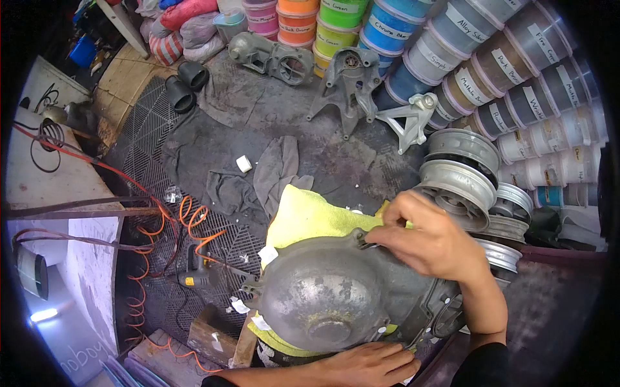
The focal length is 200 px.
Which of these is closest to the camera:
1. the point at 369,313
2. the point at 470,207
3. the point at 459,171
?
the point at 369,313

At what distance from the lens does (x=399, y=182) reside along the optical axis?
778 millimetres

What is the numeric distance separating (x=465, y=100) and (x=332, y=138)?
539 millimetres

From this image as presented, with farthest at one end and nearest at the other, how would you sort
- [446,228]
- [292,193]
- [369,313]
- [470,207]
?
[470,207] → [292,193] → [369,313] → [446,228]

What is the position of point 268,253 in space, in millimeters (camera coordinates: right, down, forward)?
(-51, 75, 223)

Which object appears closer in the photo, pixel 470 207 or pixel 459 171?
pixel 459 171

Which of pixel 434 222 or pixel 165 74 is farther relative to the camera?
pixel 165 74

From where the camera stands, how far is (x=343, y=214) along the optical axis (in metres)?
0.27

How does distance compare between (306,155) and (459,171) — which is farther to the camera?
(306,155)

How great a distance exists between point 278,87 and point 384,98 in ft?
1.52

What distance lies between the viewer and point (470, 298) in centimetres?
17.2

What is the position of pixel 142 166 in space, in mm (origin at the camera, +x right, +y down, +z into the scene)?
(-815, -115, 697)

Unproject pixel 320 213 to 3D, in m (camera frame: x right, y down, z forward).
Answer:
(0.012, 0.029, 0.250)

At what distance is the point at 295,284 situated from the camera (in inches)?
7.33

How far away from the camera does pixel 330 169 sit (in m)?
0.77

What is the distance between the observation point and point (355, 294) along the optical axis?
0.593ft

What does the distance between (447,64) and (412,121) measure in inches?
10.82

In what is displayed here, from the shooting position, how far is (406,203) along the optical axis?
0.17 meters

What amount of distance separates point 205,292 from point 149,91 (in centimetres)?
109.1

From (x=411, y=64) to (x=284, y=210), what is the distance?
0.59m

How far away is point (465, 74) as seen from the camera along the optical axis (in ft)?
1.22

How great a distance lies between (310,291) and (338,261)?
0.04 meters

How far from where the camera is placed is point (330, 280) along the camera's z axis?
18.4 centimetres
